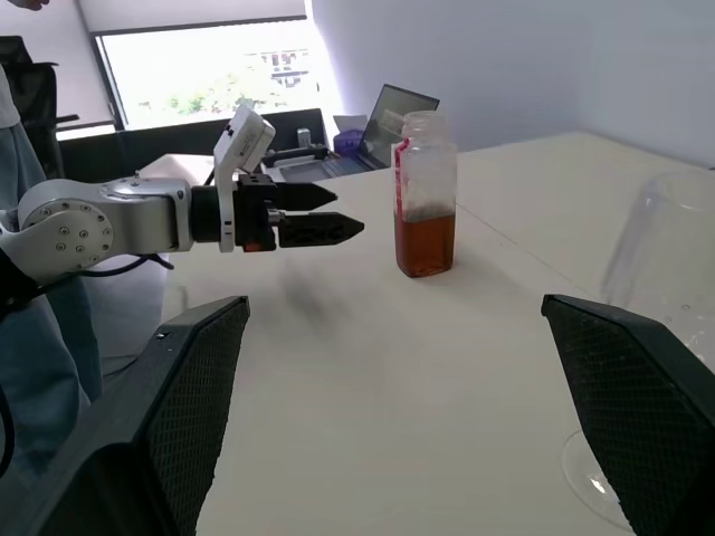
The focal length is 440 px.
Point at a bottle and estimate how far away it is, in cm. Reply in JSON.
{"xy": [426, 159], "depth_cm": 39.1}
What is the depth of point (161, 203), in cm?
34.0
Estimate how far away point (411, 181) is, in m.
0.398
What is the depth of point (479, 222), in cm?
53.2
